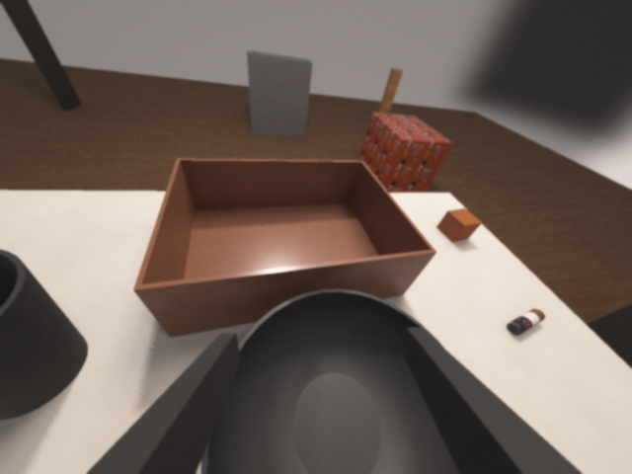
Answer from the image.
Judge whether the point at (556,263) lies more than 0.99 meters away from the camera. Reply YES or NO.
YES.

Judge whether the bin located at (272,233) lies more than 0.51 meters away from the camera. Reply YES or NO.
NO.

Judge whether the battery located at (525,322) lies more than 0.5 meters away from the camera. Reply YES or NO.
NO.

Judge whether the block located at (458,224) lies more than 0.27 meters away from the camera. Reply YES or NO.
YES.

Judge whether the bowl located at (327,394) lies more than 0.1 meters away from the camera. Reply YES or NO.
YES.

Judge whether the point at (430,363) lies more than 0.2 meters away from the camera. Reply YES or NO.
NO.

